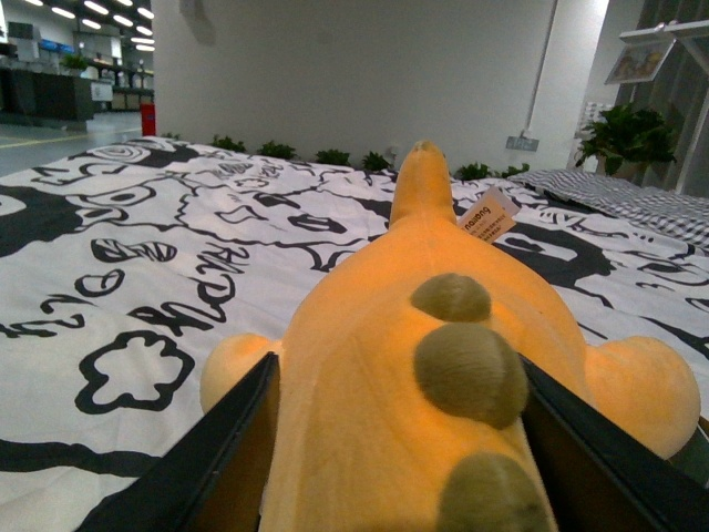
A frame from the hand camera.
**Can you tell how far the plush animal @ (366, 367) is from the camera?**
0.091 metres

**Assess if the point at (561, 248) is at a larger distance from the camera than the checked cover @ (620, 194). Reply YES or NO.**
NO

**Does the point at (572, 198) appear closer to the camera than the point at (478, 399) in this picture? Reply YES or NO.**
NO

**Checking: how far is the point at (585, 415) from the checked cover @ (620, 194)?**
1.240 metres

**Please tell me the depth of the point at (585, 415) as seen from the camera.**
0.077 metres

